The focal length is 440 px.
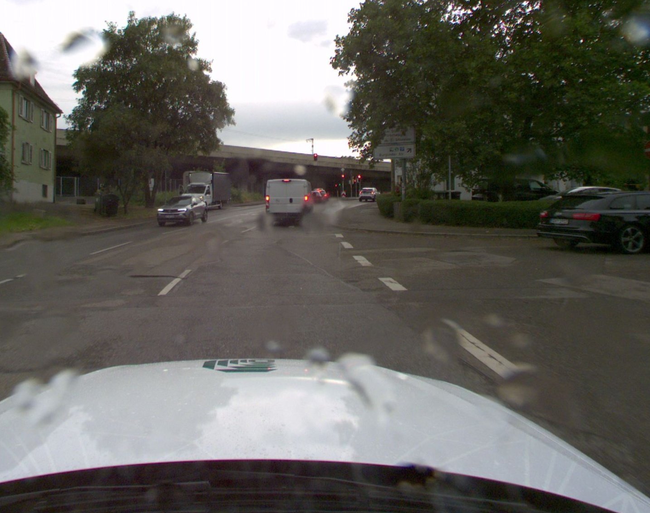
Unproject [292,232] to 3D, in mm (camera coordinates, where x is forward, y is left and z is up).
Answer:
(17397, 1404, 909)

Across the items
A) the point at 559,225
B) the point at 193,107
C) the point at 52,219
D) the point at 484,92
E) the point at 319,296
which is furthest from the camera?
the point at 193,107

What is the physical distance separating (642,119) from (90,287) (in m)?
24.1

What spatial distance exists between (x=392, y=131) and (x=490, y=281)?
15213mm

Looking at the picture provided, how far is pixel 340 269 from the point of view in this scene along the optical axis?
9.37 m

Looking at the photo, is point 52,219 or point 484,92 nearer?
point 52,219

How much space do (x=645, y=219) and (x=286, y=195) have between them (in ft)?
41.4

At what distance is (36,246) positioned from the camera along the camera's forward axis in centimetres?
1302

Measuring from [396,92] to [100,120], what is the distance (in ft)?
64.5

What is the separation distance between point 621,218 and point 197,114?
25.1m

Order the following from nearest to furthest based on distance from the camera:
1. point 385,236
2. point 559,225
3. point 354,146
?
1. point 559,225
2. point 385,236
3. point 354,146

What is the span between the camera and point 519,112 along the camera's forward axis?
21324mm

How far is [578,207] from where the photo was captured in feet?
39.2

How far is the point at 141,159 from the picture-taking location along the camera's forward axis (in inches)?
937

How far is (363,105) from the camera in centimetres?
2455

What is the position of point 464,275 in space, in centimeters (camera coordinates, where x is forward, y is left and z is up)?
(881, -239, -28)

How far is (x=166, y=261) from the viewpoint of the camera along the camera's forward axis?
9.96 m

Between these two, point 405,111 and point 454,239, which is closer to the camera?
point 454,239

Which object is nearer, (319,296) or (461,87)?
(319,296)

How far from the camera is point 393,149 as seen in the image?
72.7 feet

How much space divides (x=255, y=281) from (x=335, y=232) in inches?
401

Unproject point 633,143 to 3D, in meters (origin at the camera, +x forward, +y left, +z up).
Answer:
(22.11, -13.14, 5.10)

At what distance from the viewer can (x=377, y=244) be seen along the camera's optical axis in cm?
1362
